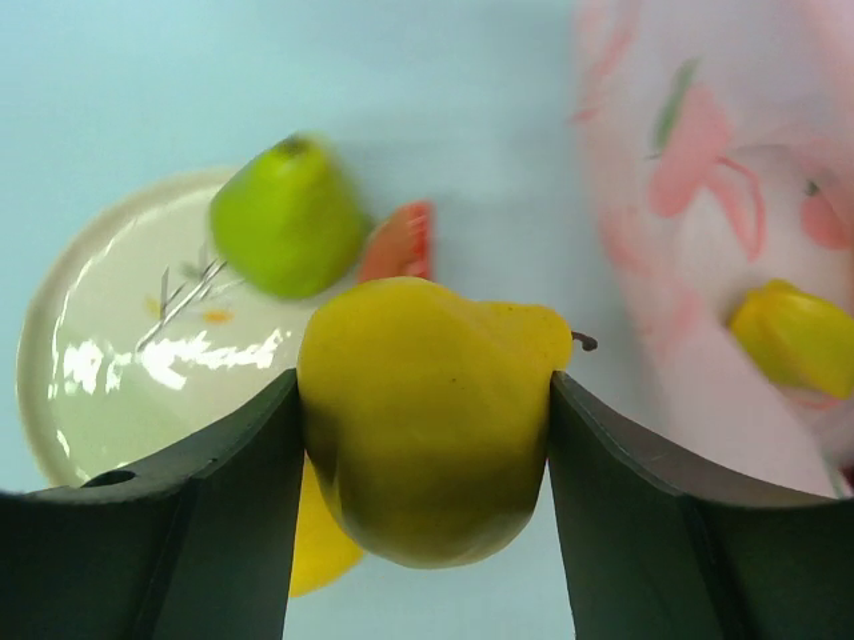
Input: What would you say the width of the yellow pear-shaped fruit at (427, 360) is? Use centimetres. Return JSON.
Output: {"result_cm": 5.8}
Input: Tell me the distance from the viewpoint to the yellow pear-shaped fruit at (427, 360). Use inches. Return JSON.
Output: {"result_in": 4.3}
